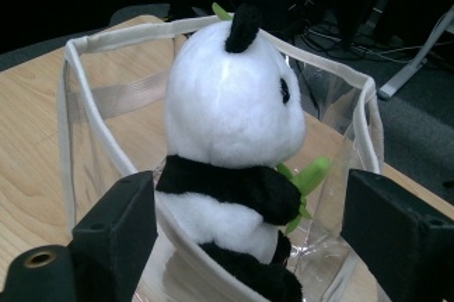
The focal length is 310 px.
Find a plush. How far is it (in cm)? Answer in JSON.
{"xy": [233, 109], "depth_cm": 17.8}
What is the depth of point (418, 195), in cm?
39.5
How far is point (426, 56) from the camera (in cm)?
179.7
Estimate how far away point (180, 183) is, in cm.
19.9
